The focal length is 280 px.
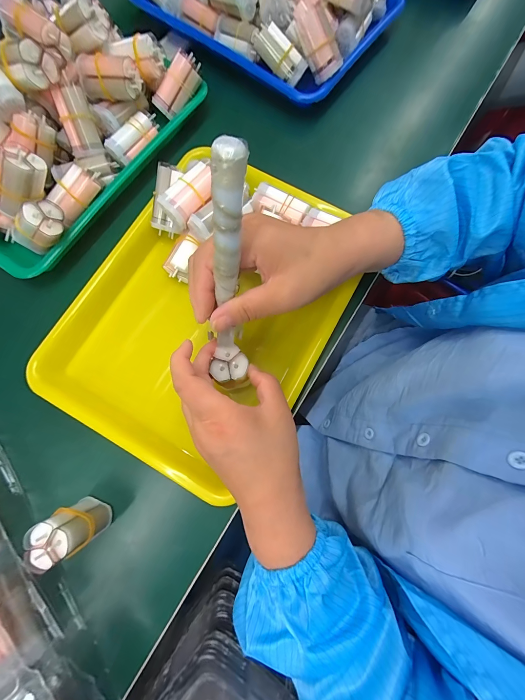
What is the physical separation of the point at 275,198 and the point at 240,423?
25.2 cm

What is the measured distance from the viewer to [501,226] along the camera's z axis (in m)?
0.240

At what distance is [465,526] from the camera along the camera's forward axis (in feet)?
0.565

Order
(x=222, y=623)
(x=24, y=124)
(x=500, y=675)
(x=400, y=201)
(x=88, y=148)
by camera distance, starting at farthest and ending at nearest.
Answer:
(x=222, y=623) → (x=88, y=148) → (x=24, y=124) → (x=400, y=201) → (x=500, y=675)

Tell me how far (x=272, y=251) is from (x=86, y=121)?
0.304 meters

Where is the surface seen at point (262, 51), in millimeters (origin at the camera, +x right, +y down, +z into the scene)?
(0, -375, 355)

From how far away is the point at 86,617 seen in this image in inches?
10.31

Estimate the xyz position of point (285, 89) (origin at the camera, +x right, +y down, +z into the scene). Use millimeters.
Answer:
(30, -337, 366)

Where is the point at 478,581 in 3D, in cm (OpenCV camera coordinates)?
(11.9, 12.8, 15.6)

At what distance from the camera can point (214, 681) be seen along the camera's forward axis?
292 mm

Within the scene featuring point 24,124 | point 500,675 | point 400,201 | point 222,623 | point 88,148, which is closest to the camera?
point 500,675

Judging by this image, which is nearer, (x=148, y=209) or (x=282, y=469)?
(x=282, y=469)

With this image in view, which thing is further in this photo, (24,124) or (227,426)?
(24,124)

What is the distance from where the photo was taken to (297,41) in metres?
0.355

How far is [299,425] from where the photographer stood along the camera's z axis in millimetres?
438

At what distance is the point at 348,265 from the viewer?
21.5 centimetres

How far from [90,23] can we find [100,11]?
0.69 inches

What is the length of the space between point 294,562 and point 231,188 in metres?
0.243

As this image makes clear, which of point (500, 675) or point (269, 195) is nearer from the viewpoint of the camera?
point (500, 675)

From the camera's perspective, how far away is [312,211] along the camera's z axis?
1.030 ft

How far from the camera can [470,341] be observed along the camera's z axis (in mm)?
242

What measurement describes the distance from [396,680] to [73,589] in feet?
0.923

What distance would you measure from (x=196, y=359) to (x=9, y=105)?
0.321 m
